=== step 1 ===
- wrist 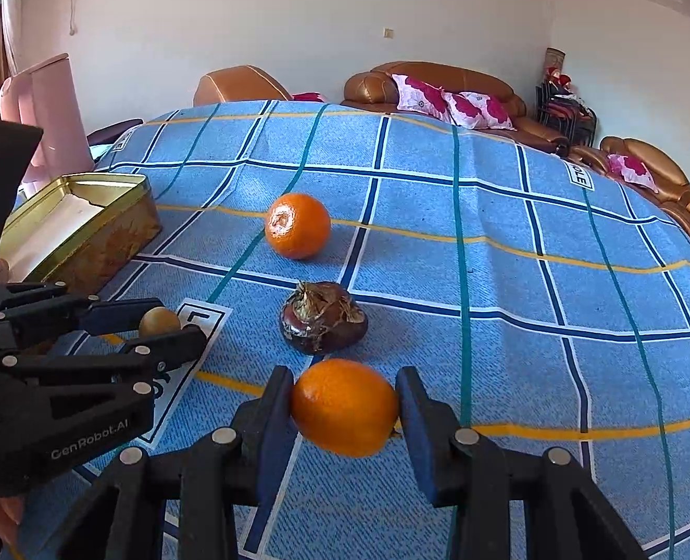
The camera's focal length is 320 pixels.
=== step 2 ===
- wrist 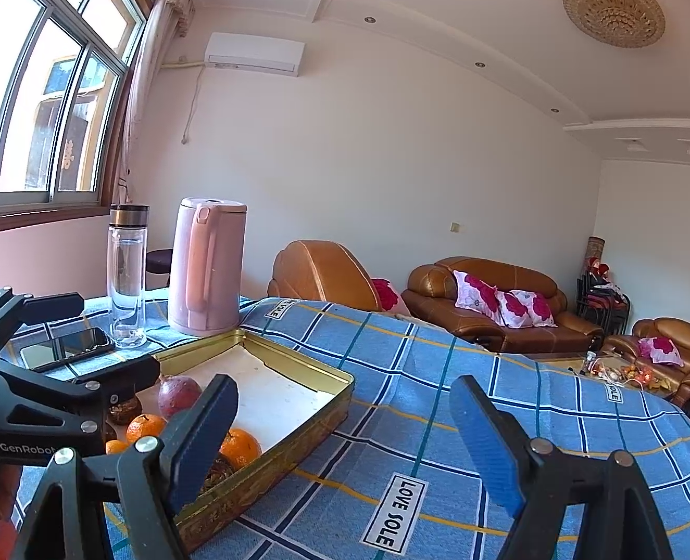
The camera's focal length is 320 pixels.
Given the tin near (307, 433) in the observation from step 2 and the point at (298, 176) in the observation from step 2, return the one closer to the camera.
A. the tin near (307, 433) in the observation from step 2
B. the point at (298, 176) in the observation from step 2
A. the tin near (307, 433) in the observation from step 2
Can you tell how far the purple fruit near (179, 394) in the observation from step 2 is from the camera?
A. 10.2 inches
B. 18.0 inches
A. 10.2 inches
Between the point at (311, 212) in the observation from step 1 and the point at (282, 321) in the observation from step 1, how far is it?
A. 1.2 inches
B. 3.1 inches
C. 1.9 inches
B. 3.1 inches
